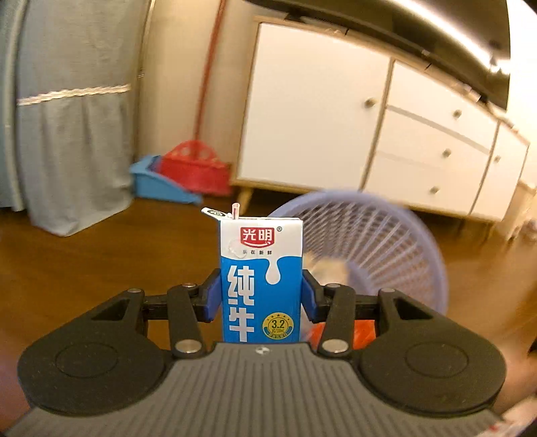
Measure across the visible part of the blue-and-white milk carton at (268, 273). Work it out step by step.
True size ~ 4.3 cm
Edges: (220, 273), (301, 273)
Size in pixels = 301 - 220 = 81 px
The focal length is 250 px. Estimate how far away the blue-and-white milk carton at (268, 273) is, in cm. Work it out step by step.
Depth = focal length * true size / size in pixels = 250 * 4.3 / 81 = 13.3 cm
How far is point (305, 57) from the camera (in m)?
0.552
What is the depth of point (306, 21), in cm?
63.0
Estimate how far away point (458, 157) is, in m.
0.713
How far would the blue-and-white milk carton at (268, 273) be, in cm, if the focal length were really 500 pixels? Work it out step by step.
Depth = focal length * true size / size in pixels = 500 * 4.3 / 81 = 26.5 cm
